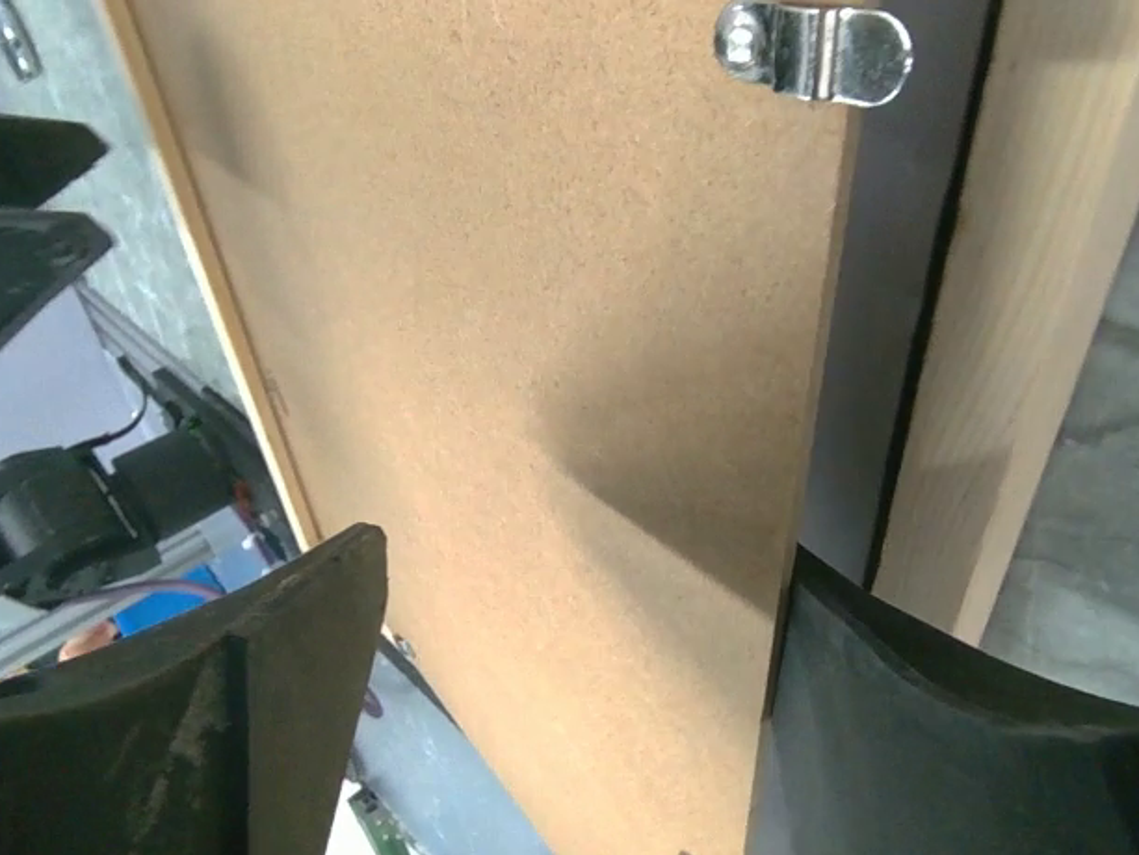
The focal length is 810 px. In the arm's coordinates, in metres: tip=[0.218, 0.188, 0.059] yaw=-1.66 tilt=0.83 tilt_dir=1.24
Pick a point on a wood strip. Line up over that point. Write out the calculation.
Wood strip: at (1093, 60)
Going straight down, the gripper lands at: (620, 506)
Error right in the image: about 0.047 m
Error up in the image: about 0.087 m
Image right, in the arm's axes = (cos(yaw), sin(yaw)) = (cos(-1.66), sin(-1.66)) = (-0.089, -0.996)
Image up, in the arm's axes = (-sin(yaw), cos(yaw)) = (0.996, -0.089)
Move = error right * image right + error up * image up = 0.047 * (-0.089, -0.996) + 0.087 * (0.996, -0.089) = (0.082, -0.055) m
Target = tip + move = (0.218, 0.188) + (0.082, -0.055) = (0.300, 0.133) m
Distance to move = sqrt(0.082^2 + (-0.055)^2) = 0.099 m
Lined up before moving (within 0.02 m)? 0.099 >= 0.02, so no
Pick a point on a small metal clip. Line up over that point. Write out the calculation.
Small metal clip: at (829, 54)
Going straight down, the gripper lands at: (620, 506)
Error right in the image: about 0.030 m
Error up in the image: about 0.088 m
Image right, in the arm's axes = (cos(yaw), sin(yaw)) = (cos(-1.66), sin(-1.66)) = (-0.089, -0.996)
Image up, in the arm's axes = (-sin(yaw), cos(yaw)) = (0.996, -0.089)
Move = error right * image right + error up * image up = 0.030 * (-0.089, -0.996) + 0.088 * (0.996, -0.089) = (0.085, -0.038) m
Target = tip + move = (0.218, 0.188) + (0.085, -0.038) = (0.303, 0.150) m
Distance to move = sqrt(0.085^2 + (-0.038)^2) = 0.093 m
Lined up before moving (within 0.02 m)? 0.093 >= 0.02, so no
